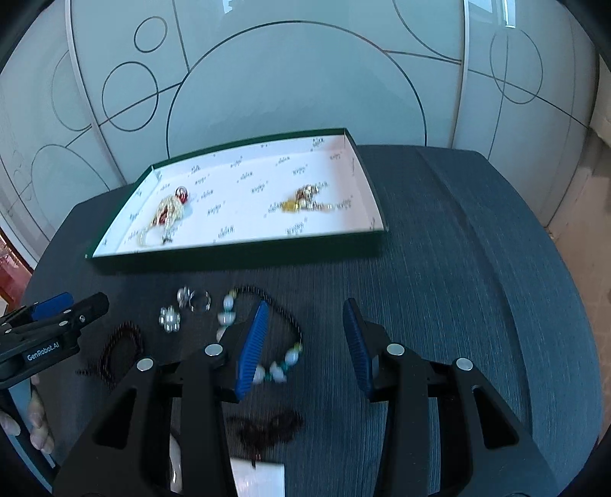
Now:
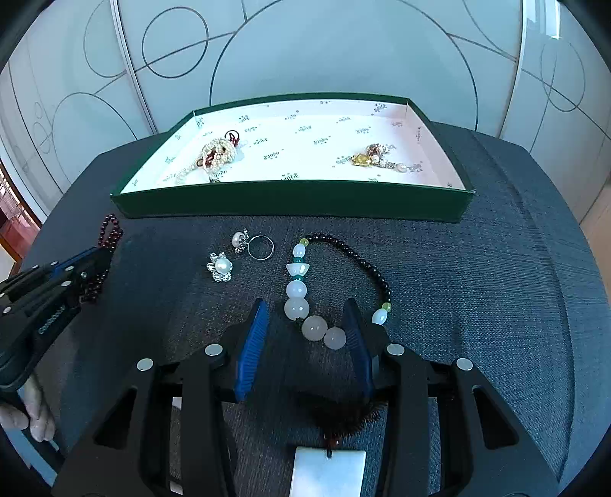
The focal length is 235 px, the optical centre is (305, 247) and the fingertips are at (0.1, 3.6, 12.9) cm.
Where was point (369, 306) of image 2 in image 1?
[284, 348]
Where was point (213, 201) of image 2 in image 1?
[165, 262]
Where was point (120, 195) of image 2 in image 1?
[92, 258]
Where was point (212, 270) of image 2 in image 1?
[163, 322]
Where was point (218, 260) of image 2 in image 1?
[167, 313]
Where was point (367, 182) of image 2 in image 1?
[285, 238]
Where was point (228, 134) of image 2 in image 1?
[178, 190]
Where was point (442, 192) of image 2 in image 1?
[355, 236]
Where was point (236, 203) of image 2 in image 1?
[183, 263]
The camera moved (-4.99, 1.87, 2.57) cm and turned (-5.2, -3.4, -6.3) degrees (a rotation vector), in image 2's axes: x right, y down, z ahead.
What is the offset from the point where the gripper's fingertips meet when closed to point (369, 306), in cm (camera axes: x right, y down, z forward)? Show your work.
Match in image 1: (284, 348)
Lens distortion: small
Without the rotation = (284, 348) rotated by (5.2, 3.4, 6.3) degrees = (289, 321)
Shift in x = 289 - 369 = -80 px
Pixels from centre = 289 - 305 = -16 px
Depth = (focal length * move right - pixels from centre * move ahead) / shift = (235 * (-4.99) - (-16) * 2.57) / (-80) = (-1172.65 - (-41.12)) / (-80) = -1131.53 / (-80) = 14.1 cm
Right of the camera ≈ 4.0 cm
Down from the camera ≈ 3.7 cm
From the fingertips = (right, down, depth) - fingertips = (4.0, 3.7, 14.1) - (0.1, 3.6, 12.9) = (3.9, 0.1, 1.2) cm
Would closing now pinch that exact spot? maybe
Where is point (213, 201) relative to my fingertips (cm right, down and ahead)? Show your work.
Match in image 1: (165, 262)
Lens distortion: too large to triangulate
Estimated depth ≈ 17.3 cm
Right of the camera ≈ -7.2 cm
Down from the camera ≈ -3.6 cm
From the fingertips = (right, down, depth) - fingertips = (-7.2, -3.6, 17.3) - (0.1, 3.6, 12.9) = (-7.3, -7.2, 4.4) cm
Would closing now pinch that exact spot? no
